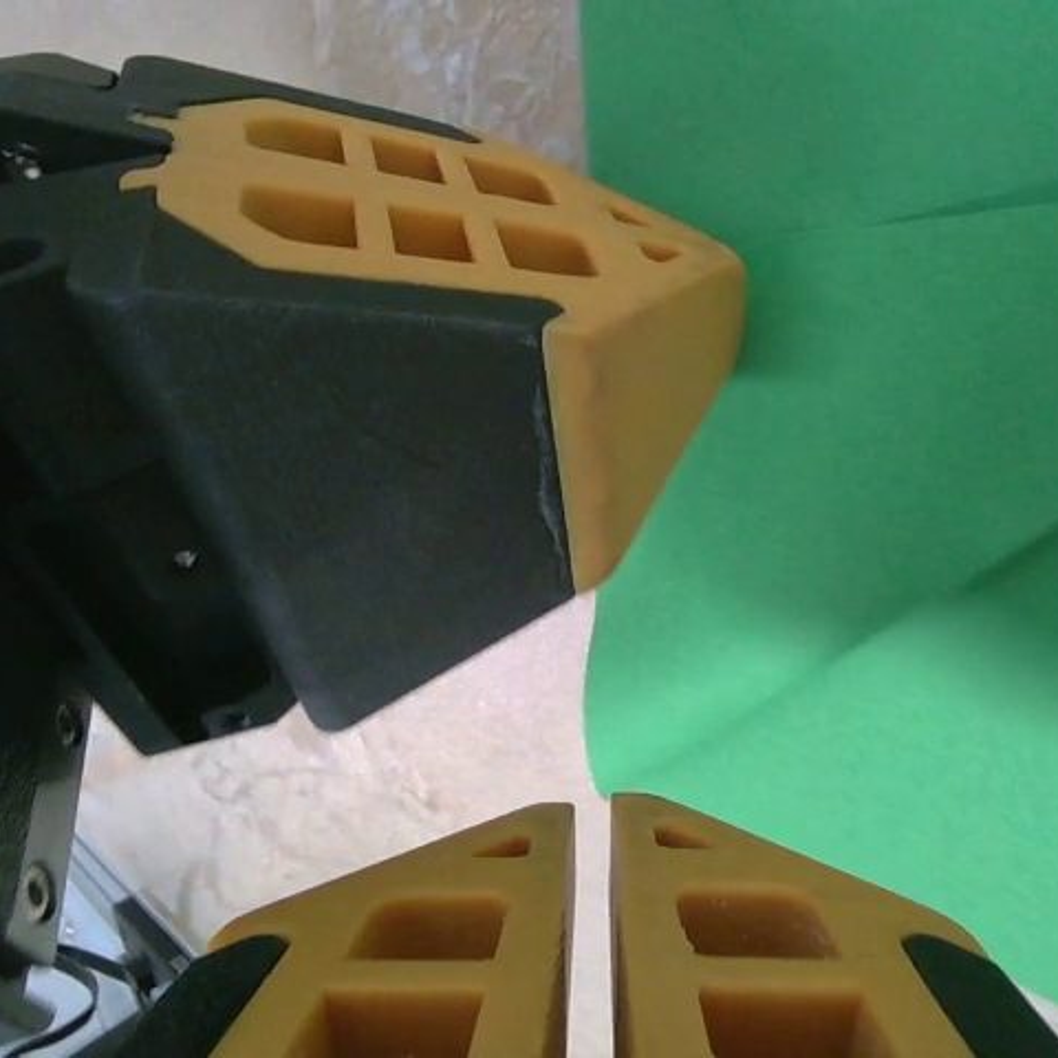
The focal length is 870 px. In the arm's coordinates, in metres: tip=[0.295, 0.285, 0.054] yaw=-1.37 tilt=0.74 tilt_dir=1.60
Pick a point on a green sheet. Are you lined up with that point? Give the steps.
Green sheet: pixel (951, 618)
Going straight down, the gripper lands at: (797, 684)
Offset right in the picture: about 0.020 m
Offset up in the picture: about 0.017 m
Picture right, in the arm's axes = (cos(yaw), sin(yaw)) = (cos(-1.37), sin(-1.37)) = (0.199, -0.980)
Picture up, in the arm's axes = (-sin(yaw), cos(yaw)) = (0.980, 0.199)
Move = offset right * picture right + offset up * picture up = 0.020 * (0.199, -0.980) + 0.017 * (0.980, 0.199) = (0.021, -0.016) m
Goal = tip + move = (0.295, 0.285) + (0.021, -0.016) = (0.316, 0.269) m
Distance to move = sqrt(0.021^2 + (-0.016)^2) = 0.026 m
Lined up (within 0.02 m)? 0.026 >= 0.02, so no
